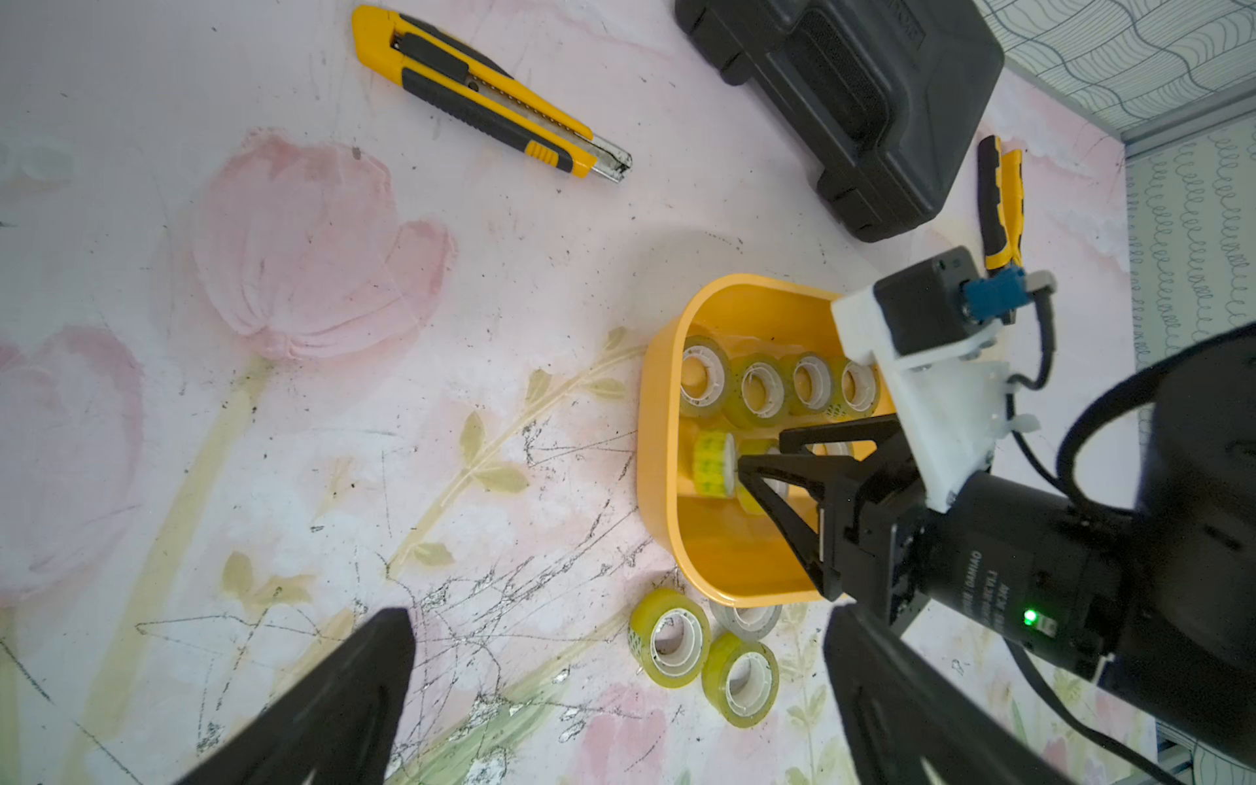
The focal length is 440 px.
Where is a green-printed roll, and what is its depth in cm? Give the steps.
Position in the image: (756, 399)
Endpoints: (753, 355), (756, 427)
Apparent size = sqrt((756 - 753)^2 + (427 - 355)^2) = 72 px
Real size ≈ 4.5 cm
Depth = focal length * real size / apparent size = 440 * 4.5 / 72 = 27.5 cm
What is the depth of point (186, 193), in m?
0.201
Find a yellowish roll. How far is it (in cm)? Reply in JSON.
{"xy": [848, 394], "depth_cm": 31.7}
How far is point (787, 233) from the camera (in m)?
0.334
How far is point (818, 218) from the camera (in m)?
0.347
